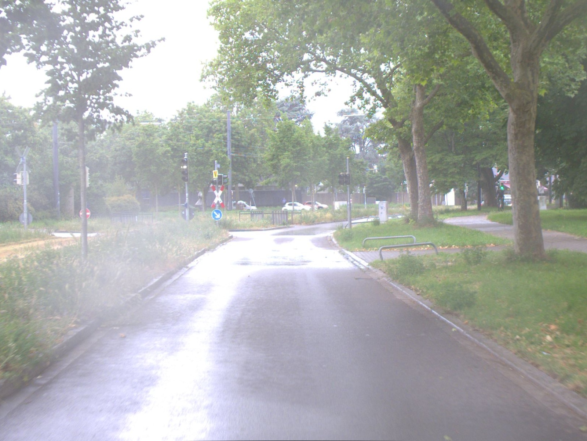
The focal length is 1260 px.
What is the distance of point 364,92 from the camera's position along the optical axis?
56.0 m

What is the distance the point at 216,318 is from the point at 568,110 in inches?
1632

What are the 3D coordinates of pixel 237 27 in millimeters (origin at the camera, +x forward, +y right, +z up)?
(51543, -2317, 7869)

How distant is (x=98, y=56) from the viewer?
64.9 feet

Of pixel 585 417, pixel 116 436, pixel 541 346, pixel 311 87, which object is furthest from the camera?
pixel 311 87

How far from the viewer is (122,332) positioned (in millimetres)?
14307

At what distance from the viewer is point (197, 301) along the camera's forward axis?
1880 centimetres

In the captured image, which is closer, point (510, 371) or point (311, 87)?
point (510, 371)

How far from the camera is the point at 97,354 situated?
12266 millimetres

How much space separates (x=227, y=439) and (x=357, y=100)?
158 ft

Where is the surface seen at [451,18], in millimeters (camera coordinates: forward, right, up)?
(25492, 3208, 4071)

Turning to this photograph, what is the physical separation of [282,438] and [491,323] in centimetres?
709

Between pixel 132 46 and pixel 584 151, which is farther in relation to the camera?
pixel 584 151

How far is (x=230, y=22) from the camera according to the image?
51763 millimetres

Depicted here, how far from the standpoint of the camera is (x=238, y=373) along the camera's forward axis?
11.0 metres

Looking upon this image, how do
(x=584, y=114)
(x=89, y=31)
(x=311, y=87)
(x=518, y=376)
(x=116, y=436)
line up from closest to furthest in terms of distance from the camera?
1. (x=116, y=436)
2. (x=518, y=376)
3. (x=89, y=31)
4. (x=584, y=114)
5. (x=311, y=87)

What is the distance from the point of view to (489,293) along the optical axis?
1907cm

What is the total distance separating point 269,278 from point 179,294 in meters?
4.94

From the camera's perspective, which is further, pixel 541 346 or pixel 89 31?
pixel 89 31

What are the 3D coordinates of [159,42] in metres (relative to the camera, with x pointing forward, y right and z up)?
(20.96, -2.24, 2.95)

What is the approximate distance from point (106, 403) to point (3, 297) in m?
4.27

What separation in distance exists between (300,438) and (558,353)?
4793mm

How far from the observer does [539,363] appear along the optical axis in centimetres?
1157
